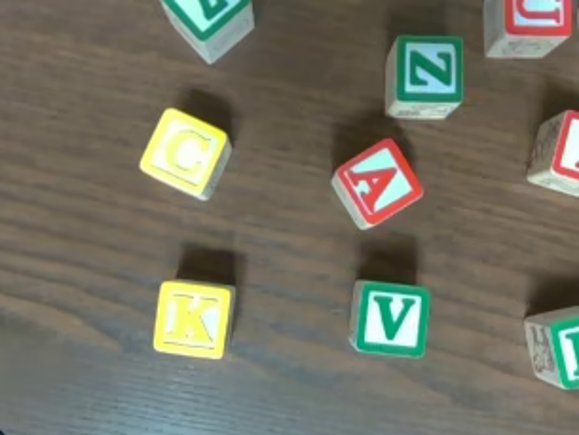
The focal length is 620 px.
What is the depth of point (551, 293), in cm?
29.9
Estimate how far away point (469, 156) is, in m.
0.300
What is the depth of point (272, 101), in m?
0.297
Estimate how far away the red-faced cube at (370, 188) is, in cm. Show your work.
True size ≈ 3.2 cm
Edge pixels: (345, 204), (408, 165)
Apparent size = sqrt((408 - 345)^2 + (204 - 165)^2) = 74 px
Depth = focal length * true size / apparent size = 620 * 3.2 / 74 = 26.8 cm
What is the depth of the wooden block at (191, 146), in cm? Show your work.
True size ≈ 3.0 cm
Edge pixels: (172, 184), (204, 121)
Apparent size = sqrt((204 - 172)^2 + (184 - 121)^2) = 71 px
Depth = focal length * true size / apparent size = 620 * 3.0 / 71 = 26.2 cm
